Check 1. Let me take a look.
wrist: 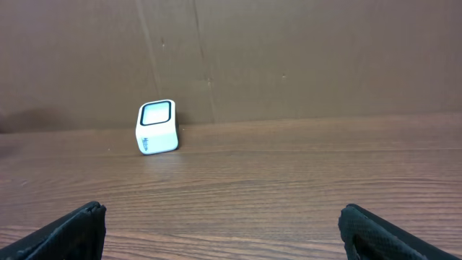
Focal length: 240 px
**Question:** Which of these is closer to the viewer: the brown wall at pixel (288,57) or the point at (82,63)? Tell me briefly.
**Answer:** The brown wall at pixel (288,57).

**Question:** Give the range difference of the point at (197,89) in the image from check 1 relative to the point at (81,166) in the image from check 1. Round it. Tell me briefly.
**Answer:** Just about 10 centimetres.

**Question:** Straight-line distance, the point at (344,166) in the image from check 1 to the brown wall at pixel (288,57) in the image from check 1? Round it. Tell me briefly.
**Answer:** roughly 28 centimetres

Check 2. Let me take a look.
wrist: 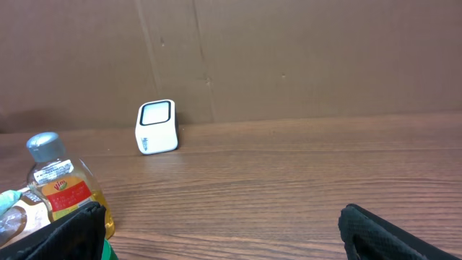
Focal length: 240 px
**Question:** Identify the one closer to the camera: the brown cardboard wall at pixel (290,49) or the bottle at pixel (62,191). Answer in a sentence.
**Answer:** The bottle is closer to the camera.

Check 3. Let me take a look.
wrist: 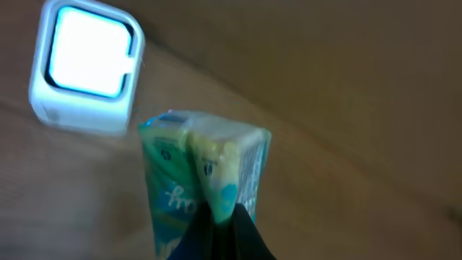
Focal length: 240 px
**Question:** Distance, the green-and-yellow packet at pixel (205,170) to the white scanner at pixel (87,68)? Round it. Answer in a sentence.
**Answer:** It comes to 21 centimetres.

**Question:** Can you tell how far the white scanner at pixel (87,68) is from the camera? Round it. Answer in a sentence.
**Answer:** That's 23 centimetres.

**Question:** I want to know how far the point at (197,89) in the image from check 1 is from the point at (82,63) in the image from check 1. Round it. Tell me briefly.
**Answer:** Close to 34 centimetres.

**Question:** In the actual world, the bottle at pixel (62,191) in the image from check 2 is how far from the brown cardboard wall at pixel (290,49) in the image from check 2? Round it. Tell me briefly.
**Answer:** Just about 50 centimetres.

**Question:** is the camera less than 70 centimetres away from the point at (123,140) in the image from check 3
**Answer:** yes

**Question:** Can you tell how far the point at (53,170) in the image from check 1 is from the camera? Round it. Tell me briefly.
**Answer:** 53 centimetres.

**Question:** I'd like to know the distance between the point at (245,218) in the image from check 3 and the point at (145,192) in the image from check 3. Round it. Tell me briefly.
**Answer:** 24 centimetres

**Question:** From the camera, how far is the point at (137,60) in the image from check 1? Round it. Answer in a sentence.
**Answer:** The point at (137,60) in the image from check 1 sits about 62 centimetres away.

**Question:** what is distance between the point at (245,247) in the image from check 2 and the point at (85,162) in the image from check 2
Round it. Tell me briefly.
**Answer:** Around 44 centimetres.

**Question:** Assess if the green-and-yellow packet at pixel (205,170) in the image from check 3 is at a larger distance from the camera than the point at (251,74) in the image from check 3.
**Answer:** no

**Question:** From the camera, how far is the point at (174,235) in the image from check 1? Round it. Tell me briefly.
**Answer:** Looks like 32 centimetres.

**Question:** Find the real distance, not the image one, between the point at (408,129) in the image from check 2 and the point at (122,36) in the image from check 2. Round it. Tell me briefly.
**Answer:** roughly 71 centimetres

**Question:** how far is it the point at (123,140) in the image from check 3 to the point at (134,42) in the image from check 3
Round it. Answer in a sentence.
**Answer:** They're about 12 centimetres apart.

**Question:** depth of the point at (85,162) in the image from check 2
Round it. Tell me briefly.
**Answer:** 54 centimetres, roughly.

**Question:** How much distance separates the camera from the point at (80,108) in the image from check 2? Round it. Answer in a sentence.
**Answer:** It's roughly 73 centimetres from the lens.

